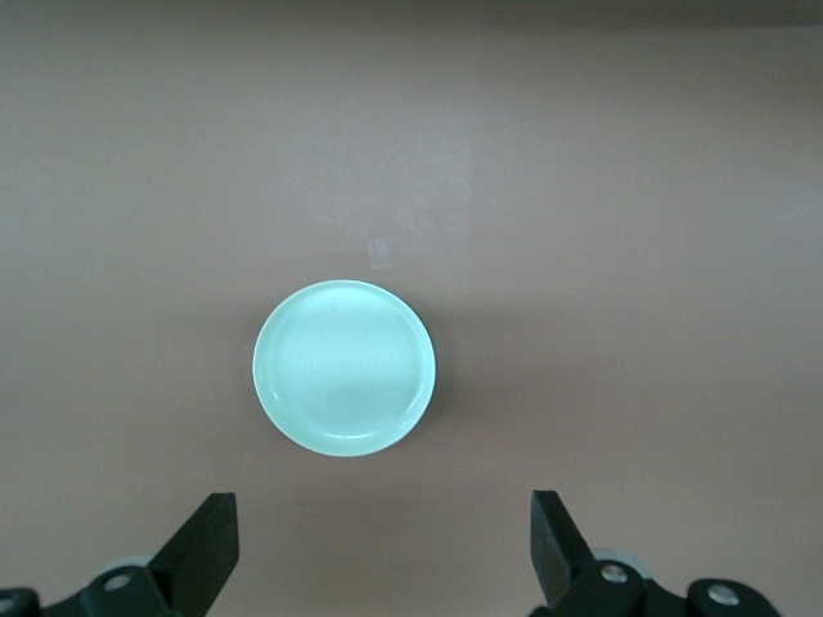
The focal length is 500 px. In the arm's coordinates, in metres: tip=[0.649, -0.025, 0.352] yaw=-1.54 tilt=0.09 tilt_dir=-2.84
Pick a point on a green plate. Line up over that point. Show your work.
Green plate: at (343, 372)
Going straight down, the gripper lands at: (397, 316)
Offset right in the picture: about -0.057 m
Offset up in the picture: about -0.058 m
Picture right, in the arm's axes = (cos(yaw), sin(yaw)) = (cos(-1.54), sin(-1.54)) = (0.031, -1.000)
Picture up, in the arm's axes = (-sin(yaw), cos(yaw)) = (1.000, 0.031)
Move = offset right * picture right + offset up * picture up = -0.057 * (0.031, -1.000) + (-0.058) * (1.000, 0.031) = (-0.060, 0.055) m
New position = tip + move = (0.649, -0.025) + (-0.060, 0.055) = (0.589, 0.030) m
Distance to move = sqrt((-0.060)^2 + 0.055^2) = 0.081 m
Lined up already (within 0.02 m)? 0.081 >= 0.02, so no
